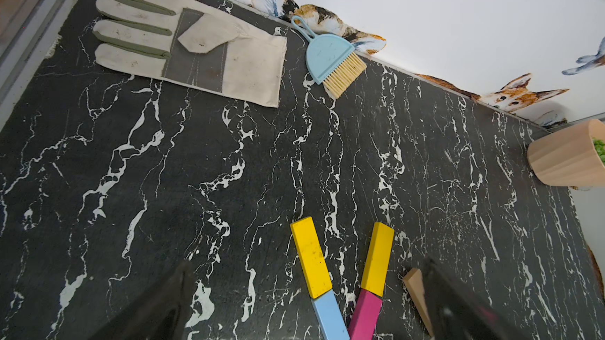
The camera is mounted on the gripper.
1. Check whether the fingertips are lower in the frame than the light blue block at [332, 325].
No.
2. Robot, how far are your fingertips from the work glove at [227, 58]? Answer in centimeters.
33.4 centimeters from the fingertips.
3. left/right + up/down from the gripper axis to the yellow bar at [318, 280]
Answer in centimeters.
Aligning the claw with the yellow bar at [318, 280] in the tool frame takes 1.1 centimeters to the right and 20.1 centimeters down.
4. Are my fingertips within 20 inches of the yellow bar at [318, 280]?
Yes.
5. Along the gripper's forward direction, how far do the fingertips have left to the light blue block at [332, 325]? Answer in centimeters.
Roughly 10.0 centimeters.
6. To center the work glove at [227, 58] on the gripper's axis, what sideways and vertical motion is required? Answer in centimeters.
To line the gripper up with the work glove at [227, 58] in its own frame, it should move 12.5 centimeters to the left and 3.0 centimeters up.
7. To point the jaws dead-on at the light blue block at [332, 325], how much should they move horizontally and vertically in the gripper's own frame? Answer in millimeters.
The gripper should go 28 millimeters to the right and 238 millimeters down.
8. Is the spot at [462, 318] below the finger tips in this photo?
Yes.
